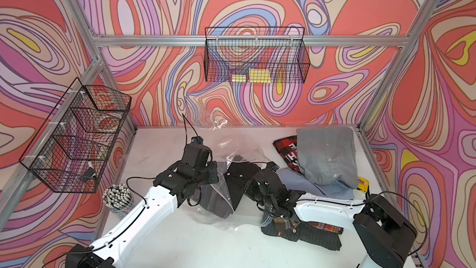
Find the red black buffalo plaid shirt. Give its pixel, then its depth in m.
(287, 147), 1.088 m
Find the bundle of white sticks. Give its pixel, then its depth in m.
(118, 196), 0.769 m
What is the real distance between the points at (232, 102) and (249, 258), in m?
0.69
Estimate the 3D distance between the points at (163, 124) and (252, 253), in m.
0.78
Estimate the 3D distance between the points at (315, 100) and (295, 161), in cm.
33.6
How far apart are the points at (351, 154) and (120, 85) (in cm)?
105.5
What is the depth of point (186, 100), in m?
1.15
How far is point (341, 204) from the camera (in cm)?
54.3
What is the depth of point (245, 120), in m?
1.25
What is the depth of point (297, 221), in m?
0.65
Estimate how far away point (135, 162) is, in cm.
109.3
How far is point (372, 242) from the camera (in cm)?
46.3
